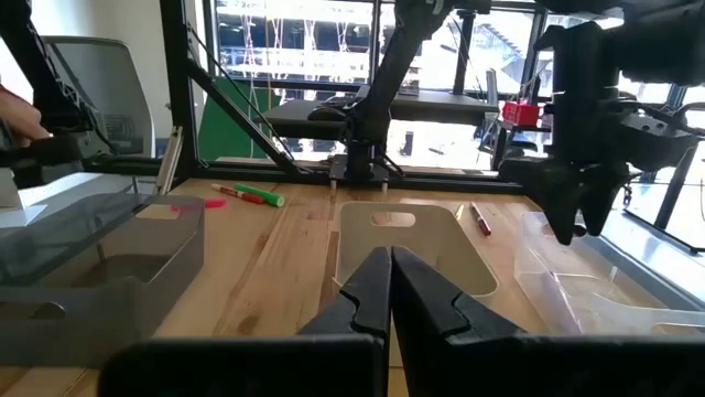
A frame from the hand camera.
the point at x=324, y=142 observed depth	1162 millimeters.
depth reading for the point at x=664, y=70	276 millimeters.
farther from viewpoint the point at x=278, y=23 vs the point at x=49, y=342	The point at x=278, y=23.
depth at the point at x=111, y=207	435 millimeters.
farther from lens, the point at x=290, y=67 or the point at x=53, y=321	The point at x=290, y=67.
the point at x=278, y=23 to the point at x=290, y=67 straight line	397 millimeters.
line length the point at x=53, y=321 to the point at x=324, y=142	947 millimeters.
the point at x=111, y=207 / the point at x=664, y=70 distance	575 millimeters.
